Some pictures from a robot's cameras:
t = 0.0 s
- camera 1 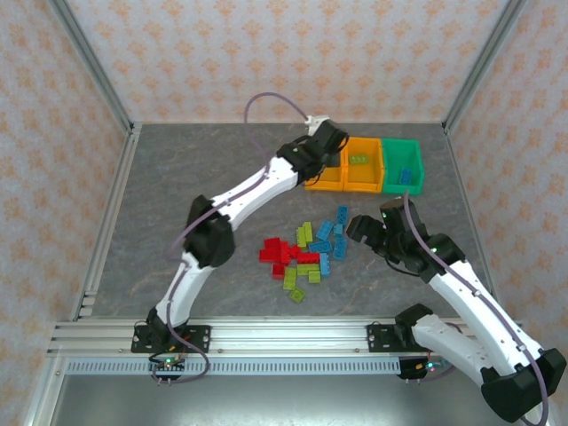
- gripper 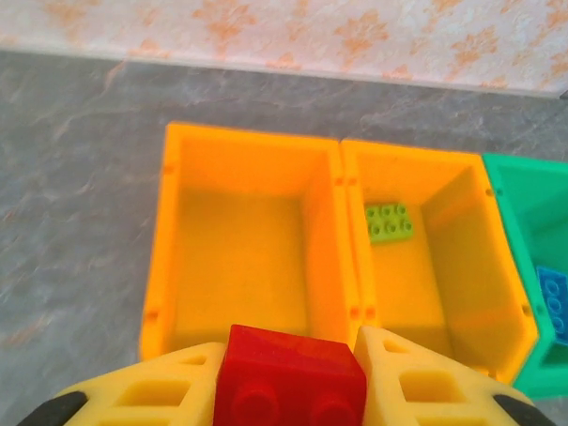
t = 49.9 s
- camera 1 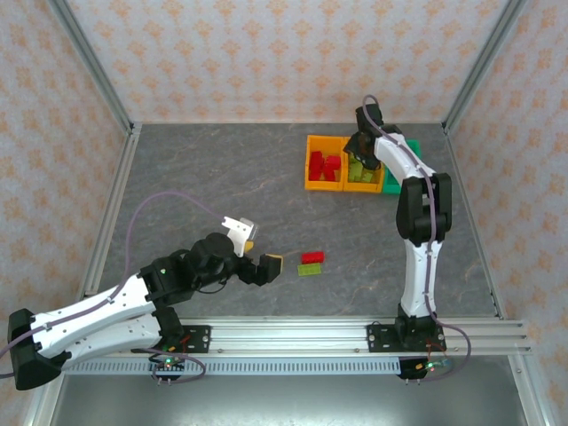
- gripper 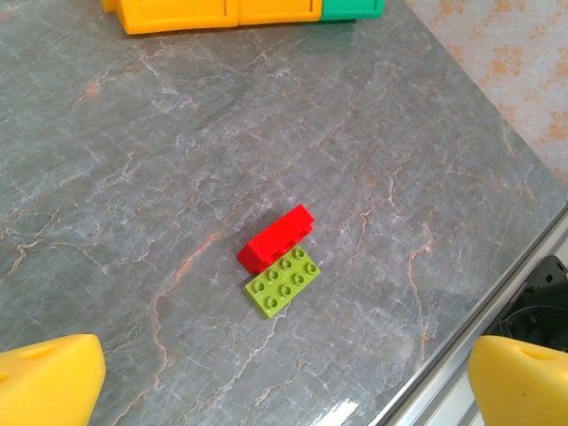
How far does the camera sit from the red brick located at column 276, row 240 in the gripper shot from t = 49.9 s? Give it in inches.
11.4
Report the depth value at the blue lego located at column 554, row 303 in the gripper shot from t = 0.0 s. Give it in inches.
12.5
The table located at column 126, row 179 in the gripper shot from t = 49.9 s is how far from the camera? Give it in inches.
11.6
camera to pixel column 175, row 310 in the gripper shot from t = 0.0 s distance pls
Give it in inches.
10.2
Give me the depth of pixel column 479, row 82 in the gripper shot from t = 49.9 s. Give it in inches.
25.6
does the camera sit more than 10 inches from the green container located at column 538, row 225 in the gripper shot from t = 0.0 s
yes
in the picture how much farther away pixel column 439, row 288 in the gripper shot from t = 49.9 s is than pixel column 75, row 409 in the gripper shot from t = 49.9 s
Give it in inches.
11.5
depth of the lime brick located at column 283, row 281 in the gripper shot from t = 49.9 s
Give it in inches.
11.8
